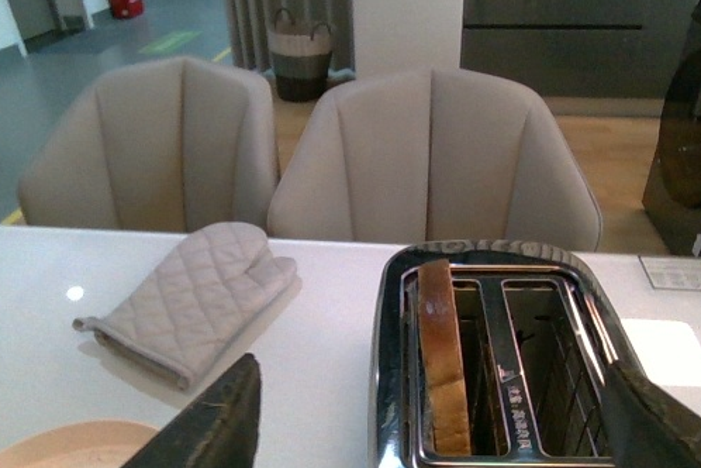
State whether the bread appears left or right of the gripper.
Right
How far forward of the tool tip is the bread, along the tool axis, in m?
0.194 metres
